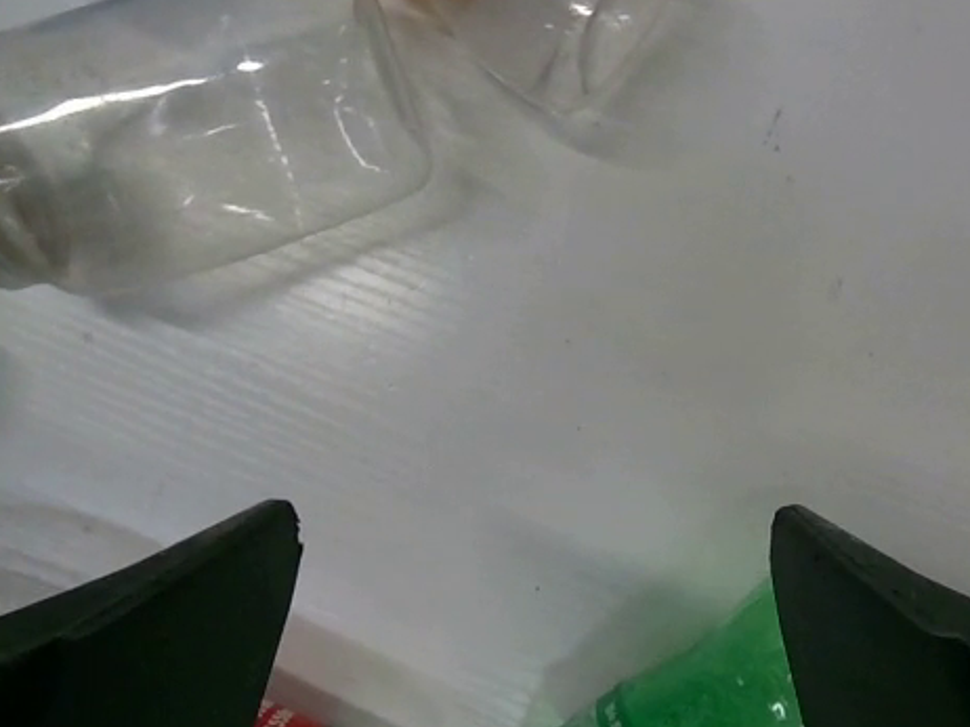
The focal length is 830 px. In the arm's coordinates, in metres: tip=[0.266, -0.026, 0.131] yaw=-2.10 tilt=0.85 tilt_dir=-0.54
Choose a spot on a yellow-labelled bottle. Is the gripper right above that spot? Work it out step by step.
Yellow-labelled bottle: at (544, 5)
Where the gripper would land: (541, 469)
Gap right in the picture ~ 0.000 m
Gap up in the picture ~ 0.147 m
Picture right, in the arm's axes = (cos(yaw), sin(yaw)) = (cos(-2.10), sin(-2.10)) = (-0.505, -0.863)
Picture up, in the arm's axes = (-sin(yaw), cos(yaw)) = (0.863, -0.505)
Move = gap right * picture right + gap up * picture up = 0.000 * (-0.505, -0.863) + 0.147 * (0.863, -0.505) = (0.127, -0.074) m
Target = tip + move = (0.266, -0.026) + (0.127, -0.074) = (0.393, -0.100) m
Distance to move = sqrt(0.127**2 + (-0.074)**2) = 0.147 m
Lined up (within 0.02 m)? 0.147 >= 0.02, so no
